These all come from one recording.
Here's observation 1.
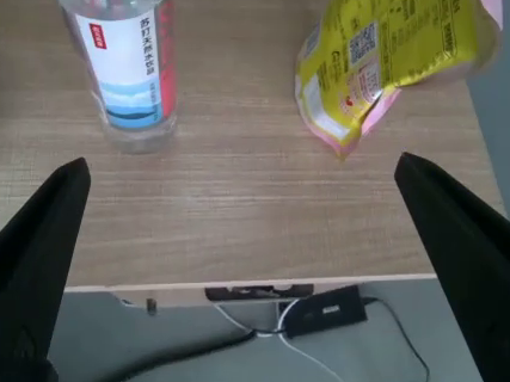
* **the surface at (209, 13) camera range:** 36.7 cm
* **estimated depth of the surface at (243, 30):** 36.8 cm
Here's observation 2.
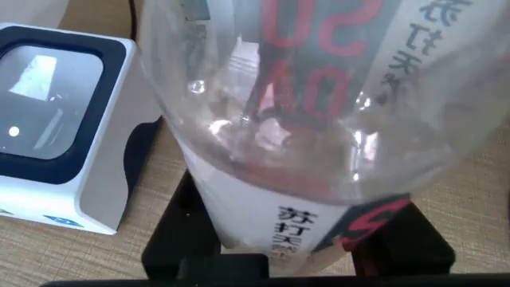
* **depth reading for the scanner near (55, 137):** 13.2 cm
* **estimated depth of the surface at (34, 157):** 12.7 cm
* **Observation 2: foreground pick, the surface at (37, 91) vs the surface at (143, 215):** The surface at (37, 91)
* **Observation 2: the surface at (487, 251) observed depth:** 17.4 cm
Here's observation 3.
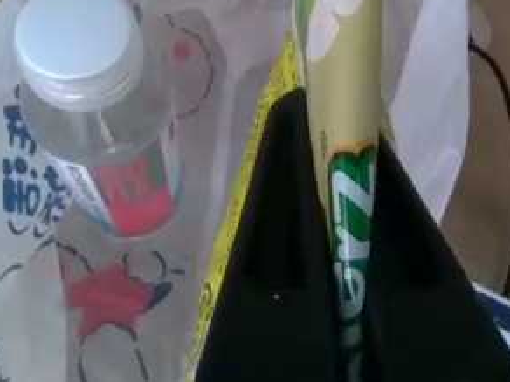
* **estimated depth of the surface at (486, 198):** 37.8 cm
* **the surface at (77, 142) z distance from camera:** 19.0 cm
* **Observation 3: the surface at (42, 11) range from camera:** 16.5 cm
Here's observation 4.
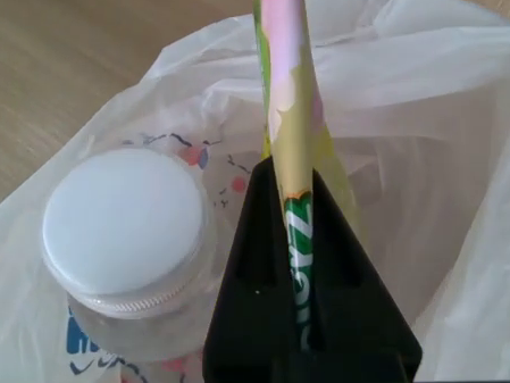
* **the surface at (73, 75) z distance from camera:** 32.7 cm
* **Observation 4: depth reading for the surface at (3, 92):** 31.5 cm
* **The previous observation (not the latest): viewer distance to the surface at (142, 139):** 20.2 cm
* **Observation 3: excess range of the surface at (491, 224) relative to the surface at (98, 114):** 19.3 cm
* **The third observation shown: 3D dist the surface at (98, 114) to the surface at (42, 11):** 3.5 cm
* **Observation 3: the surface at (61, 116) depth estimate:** 18.0 cm
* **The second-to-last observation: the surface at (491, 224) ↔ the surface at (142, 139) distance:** 26.4 cm
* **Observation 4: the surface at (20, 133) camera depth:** 29.8 cm
